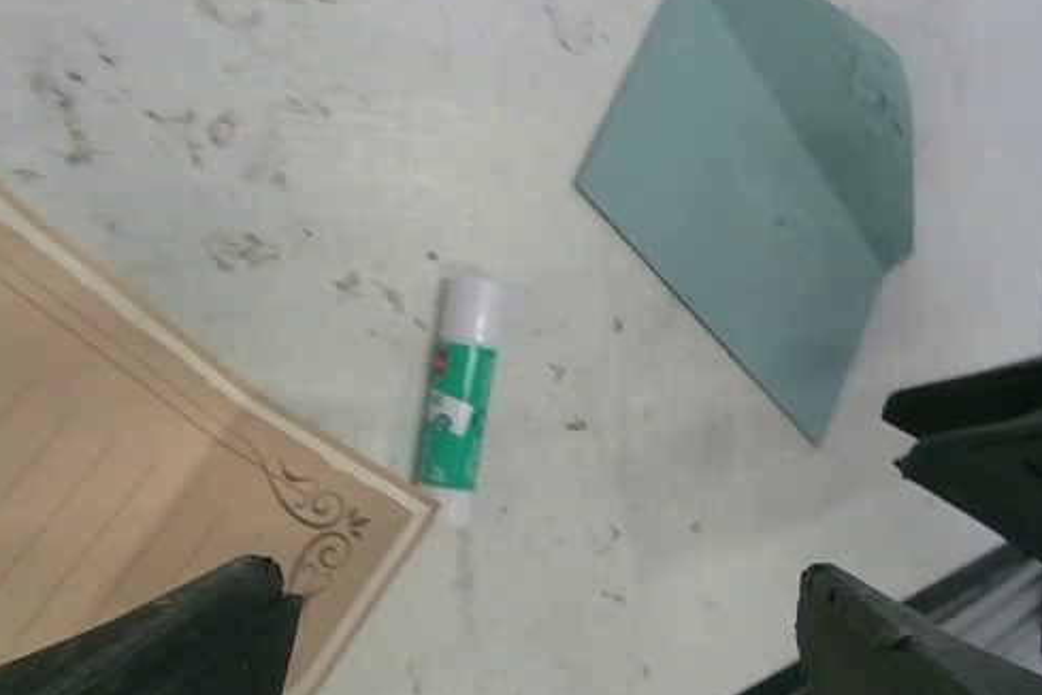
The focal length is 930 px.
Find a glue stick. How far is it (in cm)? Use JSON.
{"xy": [465, 357], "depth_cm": 30.1}
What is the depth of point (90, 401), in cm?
23.8
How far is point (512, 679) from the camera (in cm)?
36.1
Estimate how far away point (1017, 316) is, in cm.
66.3
